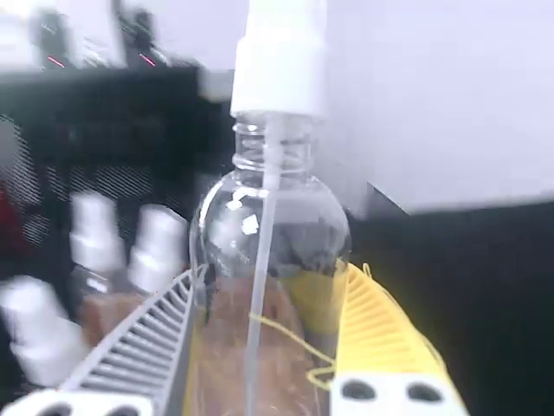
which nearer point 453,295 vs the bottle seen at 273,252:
The bottle seen at 273,252.
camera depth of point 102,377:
8 cm.
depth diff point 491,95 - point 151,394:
76 cm.
